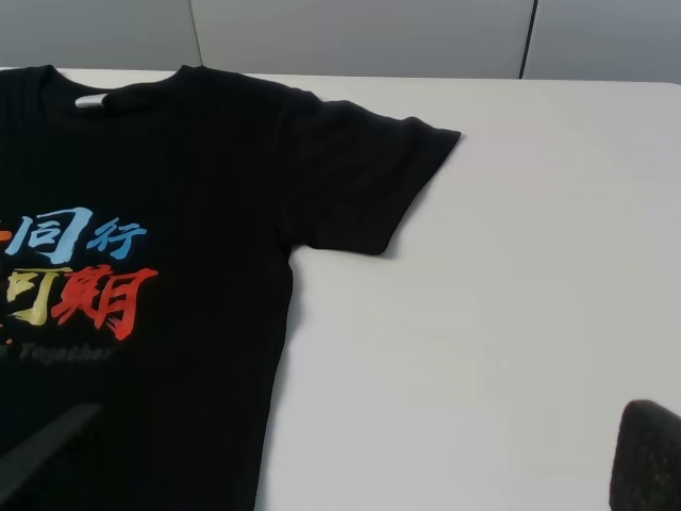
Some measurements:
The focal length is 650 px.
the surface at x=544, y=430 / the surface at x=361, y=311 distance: 14.2cm
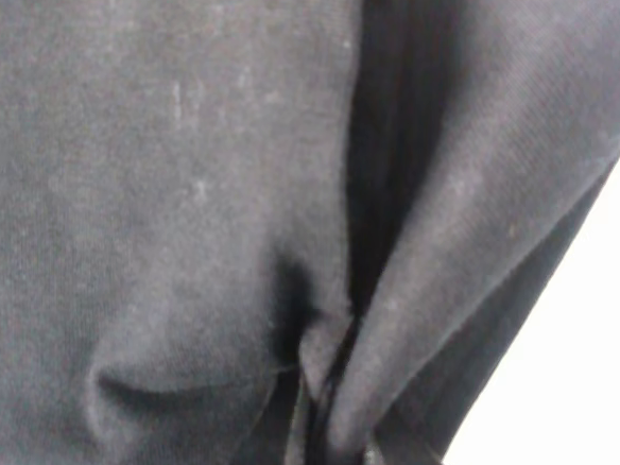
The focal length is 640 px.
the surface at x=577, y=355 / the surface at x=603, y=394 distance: 1.0cm
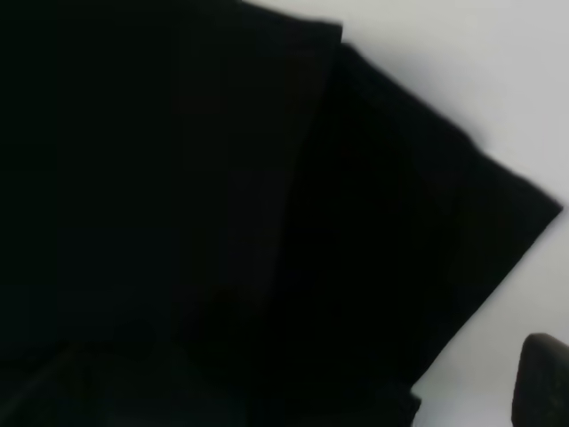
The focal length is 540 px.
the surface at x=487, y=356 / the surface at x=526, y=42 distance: 12.3cm
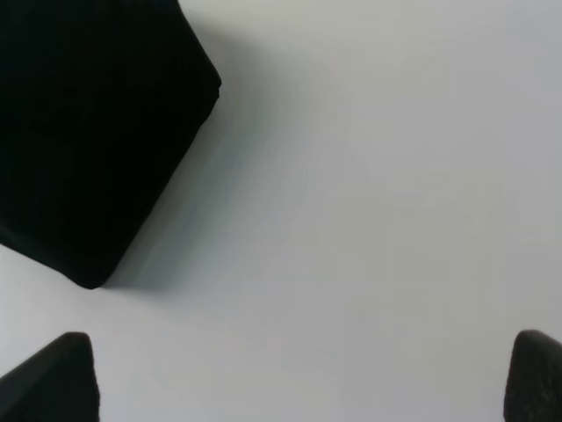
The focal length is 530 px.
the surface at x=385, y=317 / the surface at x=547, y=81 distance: 18.6cm
